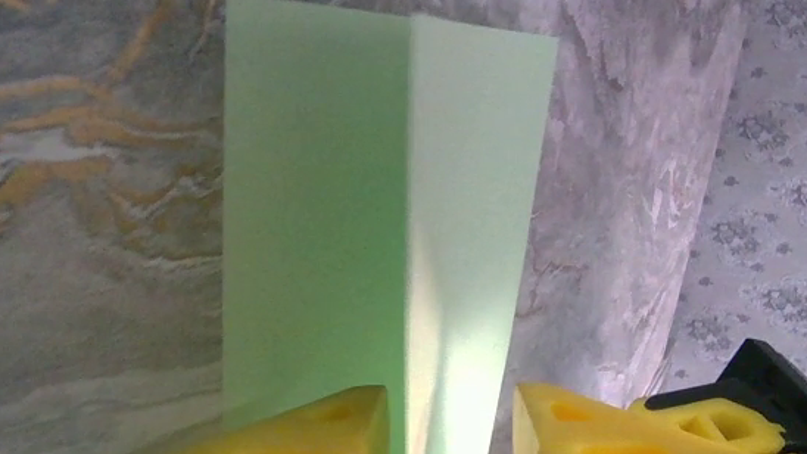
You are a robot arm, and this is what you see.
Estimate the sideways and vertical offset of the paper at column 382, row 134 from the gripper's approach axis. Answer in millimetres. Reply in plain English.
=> In the end effector's frame, pointing the fingers straight at the paper at column 382, row 134 calls for a shift of 11 mm to the left and 42 mm up.
